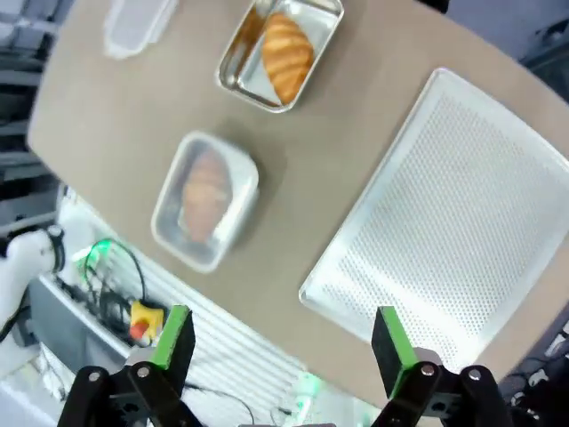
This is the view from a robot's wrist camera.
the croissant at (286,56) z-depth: 15.3 in
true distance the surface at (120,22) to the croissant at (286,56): 15.4 in
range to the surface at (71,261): 27.7 in
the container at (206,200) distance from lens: 18.5 in
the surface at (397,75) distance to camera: 15.6 in
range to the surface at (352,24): 15.6 in
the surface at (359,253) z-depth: 18.1 in
